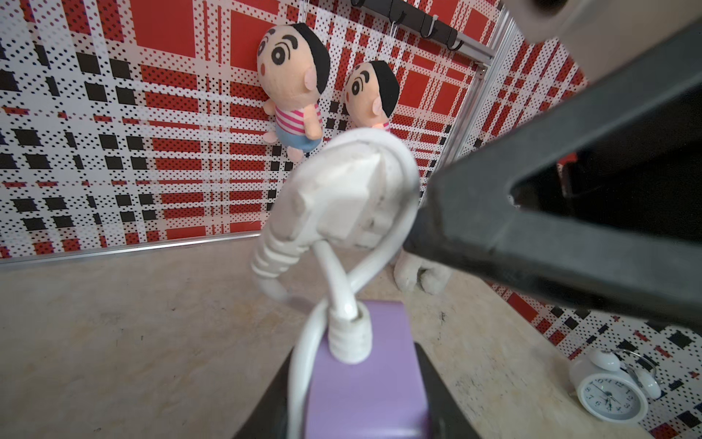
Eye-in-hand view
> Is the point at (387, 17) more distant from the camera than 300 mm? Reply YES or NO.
YES
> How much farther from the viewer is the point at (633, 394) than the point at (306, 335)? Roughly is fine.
306 mm
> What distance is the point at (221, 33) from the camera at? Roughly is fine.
371 mm
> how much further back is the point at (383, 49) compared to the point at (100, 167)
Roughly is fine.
112 mm
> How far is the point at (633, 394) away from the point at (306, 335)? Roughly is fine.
583 mm
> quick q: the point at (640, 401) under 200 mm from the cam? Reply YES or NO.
NO
